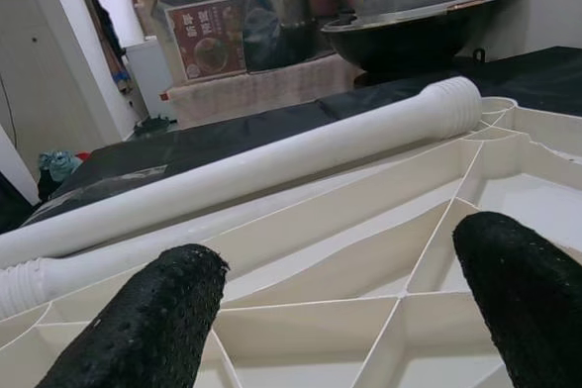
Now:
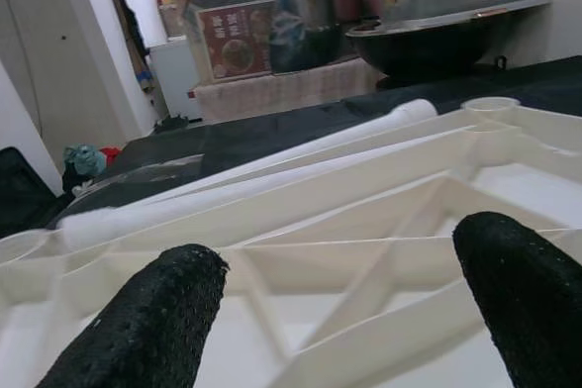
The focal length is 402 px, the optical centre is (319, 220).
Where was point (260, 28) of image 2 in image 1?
[233, 25]
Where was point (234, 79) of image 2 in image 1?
[208, 79]
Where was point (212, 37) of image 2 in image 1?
[183, 36]
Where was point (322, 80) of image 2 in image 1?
[299, 78]
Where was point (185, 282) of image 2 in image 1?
on the gripper
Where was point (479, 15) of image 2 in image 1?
[456, 7]
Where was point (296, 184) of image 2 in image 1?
moved
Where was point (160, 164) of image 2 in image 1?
[123, 176]
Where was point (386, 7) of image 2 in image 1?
[362, 0]
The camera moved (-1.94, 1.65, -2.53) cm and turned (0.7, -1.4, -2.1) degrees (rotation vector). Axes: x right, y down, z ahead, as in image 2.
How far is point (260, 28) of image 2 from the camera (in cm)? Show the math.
Same point in image 1: (233, 25)
Lens distortion: small
With the camera's turn undone = (233, 25) rotated by (-0.7, 1.4, 2.1) degrees = (251, 29)
Shift in x = 251 - 260 = -9 px, too small to triangulate
Depth by eye ≈ 101.2 cm
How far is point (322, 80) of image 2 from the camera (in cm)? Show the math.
Same point in image 1: (299, 78)
Lens distortion: small
With the camera's turn undone = (299, 78) rotated by (-0.7, 1.4, 2.1) degrees = (314, 83)
Shift in x = 314 - 322 = -8 px, too small to triangulate
Depth by eye ≈ 104.4 cm
